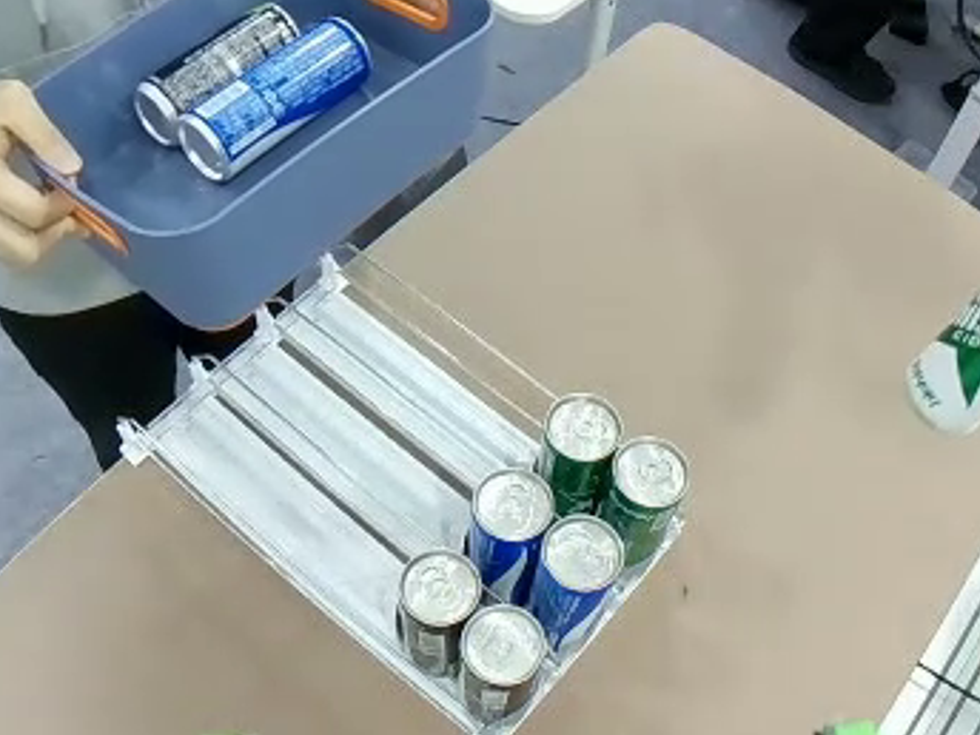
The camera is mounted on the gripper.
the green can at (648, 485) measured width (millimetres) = 45
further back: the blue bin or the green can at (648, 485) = green can
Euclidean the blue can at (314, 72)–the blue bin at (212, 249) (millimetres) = 173
